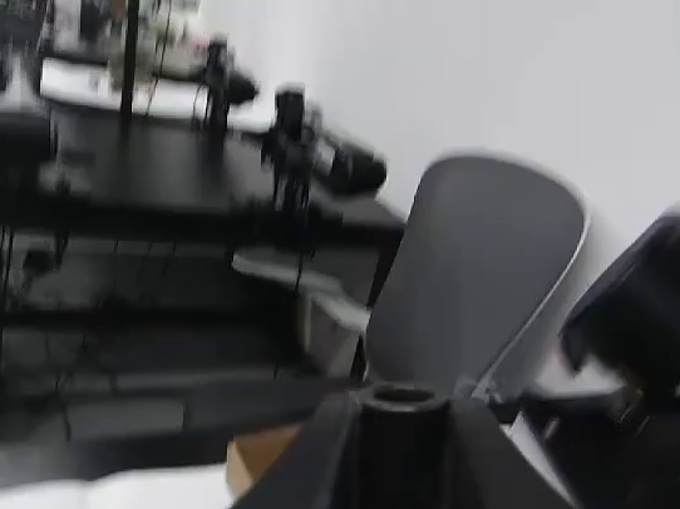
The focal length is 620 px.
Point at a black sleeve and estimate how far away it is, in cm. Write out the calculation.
Pixel: (397, 489)
Endpoints: (359, 484), (444, 488)
Size in the image = √((444 − 359)² + (488 − 484)²) = 85 px
Real size ≈ 1.5 cm
Distance from the camera = focal length × real size ÷ size in the image = 620 × 1.5 ÷ 85 = 10.9 cm
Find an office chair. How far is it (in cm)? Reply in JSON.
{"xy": [476, 271], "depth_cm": 115.4}
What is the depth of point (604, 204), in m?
1.041
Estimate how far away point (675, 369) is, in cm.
29.1
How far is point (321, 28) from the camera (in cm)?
200.6
